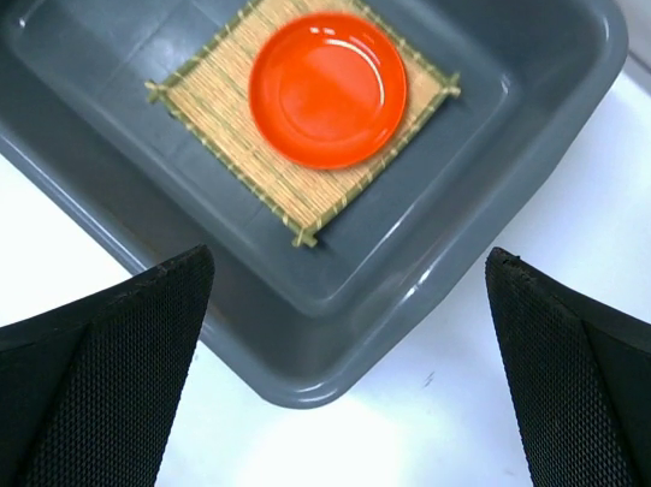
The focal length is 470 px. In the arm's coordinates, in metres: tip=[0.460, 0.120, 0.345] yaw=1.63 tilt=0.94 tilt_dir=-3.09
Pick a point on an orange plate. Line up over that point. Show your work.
Orange plate: at (327, 81)
Going straight down, the gripper lands at: (358, 235)
Offset right in the picture: about -0.031 m
Offset up in the picture: about 0.150 m
Picture right, in the arm's axes = (cos(yaw), sin(yaw)) = (cos(1.63), sin(1.63)) = (-0.059, 0.998)
Picture up, in the arm's axes = (-sin(yaw), cos(yaw)) = (-0.998, -0.059)
Move = offset right * picture right + offset up * picture up = -0.031 * (-0.059, 0.998) + 0.150 * (-0.998, -0.059) = (-0.148, -0.040) m
Target = tip + move = (0.460, 0.120) + (-0.148, -0.040) = (0.312, 0.080) m
Distance to move = sqrt((-0.148)^2 + (-0.040)^2) = 0.153 m
Lined up to begin with (within 0.02 m)? 0.153 >= 0.02, so no
